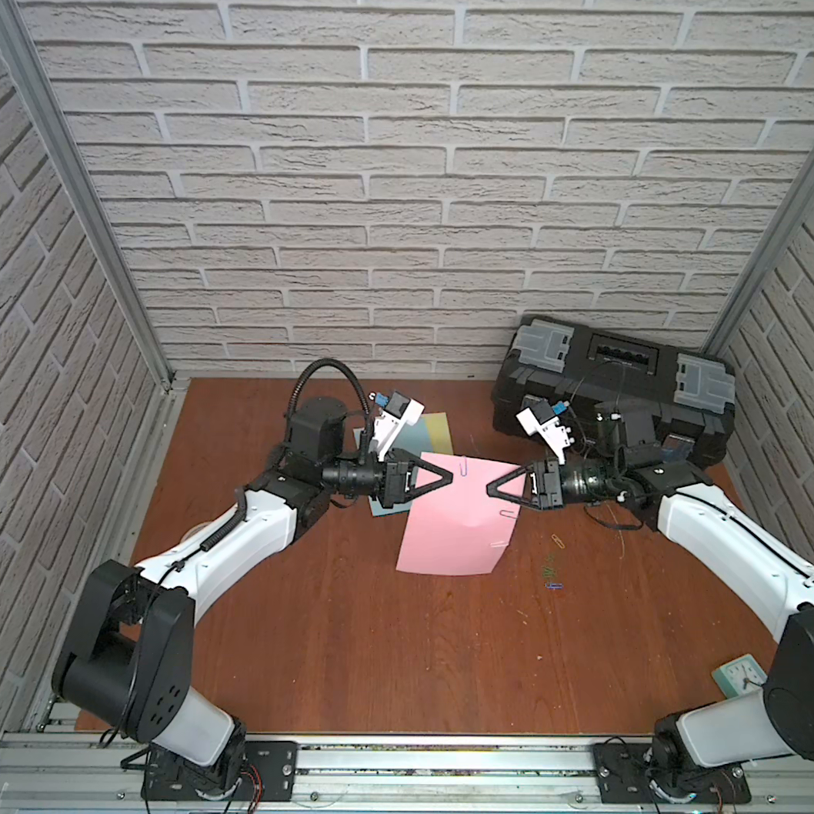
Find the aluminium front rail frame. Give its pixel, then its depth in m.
(538, 775), 0.768 m
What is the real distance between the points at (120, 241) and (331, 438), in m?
0.651
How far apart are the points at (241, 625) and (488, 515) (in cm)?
43.5
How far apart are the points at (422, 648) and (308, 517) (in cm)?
35.3
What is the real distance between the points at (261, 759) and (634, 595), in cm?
62.4
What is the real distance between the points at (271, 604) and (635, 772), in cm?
57.9
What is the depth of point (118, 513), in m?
1.063
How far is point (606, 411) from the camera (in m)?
0.690
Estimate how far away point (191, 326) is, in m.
1.173
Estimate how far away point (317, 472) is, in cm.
66.8
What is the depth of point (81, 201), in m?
0.923
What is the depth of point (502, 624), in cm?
89.1
